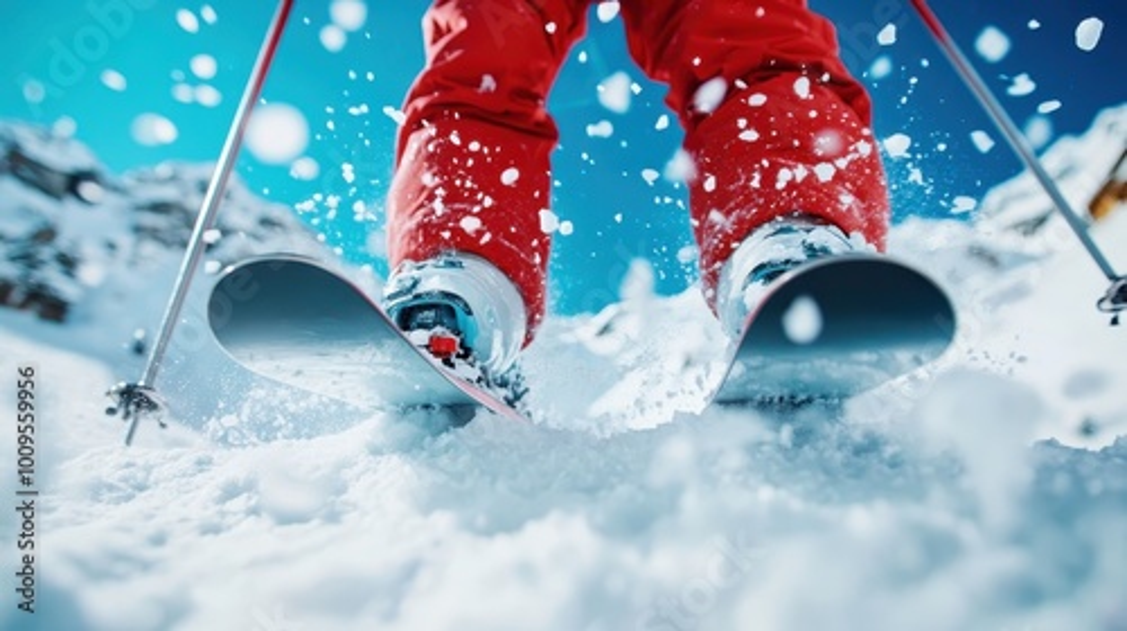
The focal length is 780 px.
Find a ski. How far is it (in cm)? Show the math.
Location: (332, 341)
Edge pixels: (213, 289), (524, 420)
Apparent size = sqrt((524 - 213)^2 + (420 - 289)^2) = 337 px
Actual size: about 20.5 cm
Depth = focal length * actual size / apparent size = 780 * 20.5 / 337 = 47.4 cm
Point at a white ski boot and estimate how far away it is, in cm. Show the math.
Location: (458, 312)
Edge pixels: (393, 273), (519, 348)
Apparent size = sqrt((519 - 393)^2 + (348 - 273)^2) = 147 px
Actual size: about 11.1 cm
Depth = focal length * actual size / apparent size = 780 * 11.1 / 147 = 58.9 cm
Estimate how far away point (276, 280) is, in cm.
43.9
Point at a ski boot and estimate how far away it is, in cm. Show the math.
Location: (774, 262)
Edge pixels: (717, 303), (830, 224)
Apparent size = sqrt((830 - 717)^2 + (303 - 224)^2) = 138 px
Actual size: about 9.1 cm
Depth = focal length * actual size / apparent size = 780 * 9.1 / 138 = 51.4 cm
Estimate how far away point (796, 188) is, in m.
0.55
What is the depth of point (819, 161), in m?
0.57
